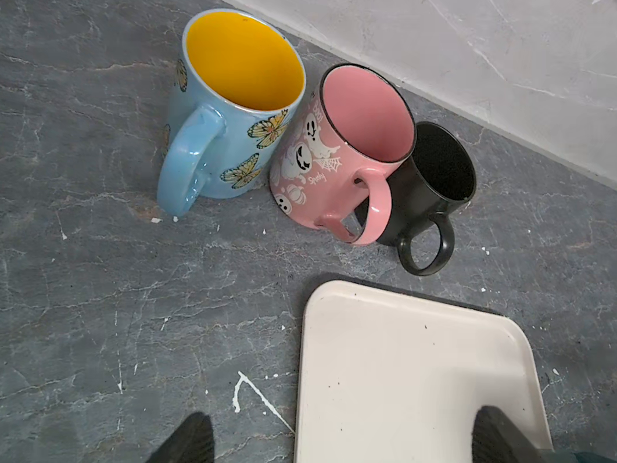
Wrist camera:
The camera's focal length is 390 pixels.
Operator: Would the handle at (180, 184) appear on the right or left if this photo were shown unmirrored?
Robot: left
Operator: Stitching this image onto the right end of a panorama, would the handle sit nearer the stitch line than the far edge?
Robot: yes
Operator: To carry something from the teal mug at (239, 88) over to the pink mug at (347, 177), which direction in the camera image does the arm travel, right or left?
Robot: right
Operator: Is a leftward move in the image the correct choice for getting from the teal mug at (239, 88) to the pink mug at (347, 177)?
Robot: no
